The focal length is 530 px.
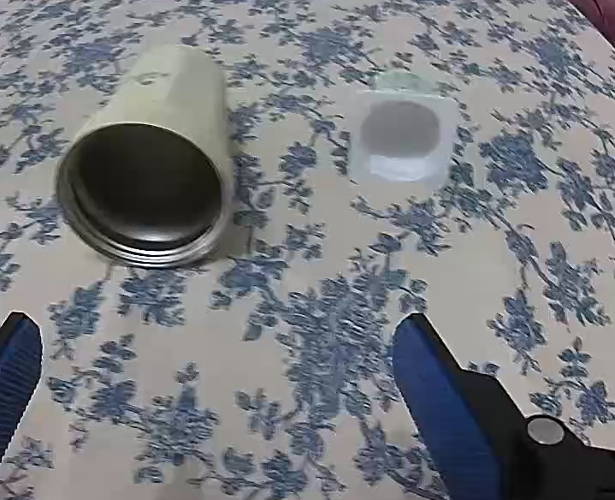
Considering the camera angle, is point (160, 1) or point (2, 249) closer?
point (2, 249)

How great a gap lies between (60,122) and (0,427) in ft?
1.162

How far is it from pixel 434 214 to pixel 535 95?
0.618ft

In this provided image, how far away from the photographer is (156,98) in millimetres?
249

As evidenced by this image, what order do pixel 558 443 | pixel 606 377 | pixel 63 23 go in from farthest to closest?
pixel 63 23, pixel 606 377, pixel 558 443

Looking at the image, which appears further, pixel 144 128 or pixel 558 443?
pixel 144 128

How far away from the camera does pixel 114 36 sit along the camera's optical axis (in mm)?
490

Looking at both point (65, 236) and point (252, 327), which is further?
point (65, 236)

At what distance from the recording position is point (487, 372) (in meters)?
0.243

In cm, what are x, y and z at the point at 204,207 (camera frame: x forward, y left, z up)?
(28.6, 5.7, 2.3)

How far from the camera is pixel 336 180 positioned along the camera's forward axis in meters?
0.334

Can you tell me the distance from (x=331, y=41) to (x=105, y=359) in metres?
0.360

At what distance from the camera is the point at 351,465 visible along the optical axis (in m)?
0.213

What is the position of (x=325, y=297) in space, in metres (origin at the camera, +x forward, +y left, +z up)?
(0.273, -0.010, -0.025)

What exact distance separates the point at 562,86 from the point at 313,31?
0.246 metres

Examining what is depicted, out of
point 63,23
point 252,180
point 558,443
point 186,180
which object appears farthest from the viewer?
point 63,23

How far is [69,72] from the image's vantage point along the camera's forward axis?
441 mm

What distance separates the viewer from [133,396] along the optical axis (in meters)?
0.231

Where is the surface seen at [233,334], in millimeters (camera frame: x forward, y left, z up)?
(256, 36, -42)

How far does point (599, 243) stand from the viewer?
297 millimetres

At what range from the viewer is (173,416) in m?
0.225

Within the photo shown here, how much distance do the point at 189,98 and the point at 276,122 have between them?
12.2 centimetres

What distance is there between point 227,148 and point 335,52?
0.237 m
